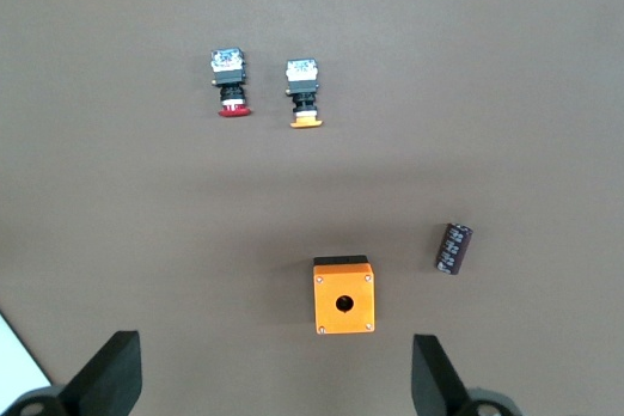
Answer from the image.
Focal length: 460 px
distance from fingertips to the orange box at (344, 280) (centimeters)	41
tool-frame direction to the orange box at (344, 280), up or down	down
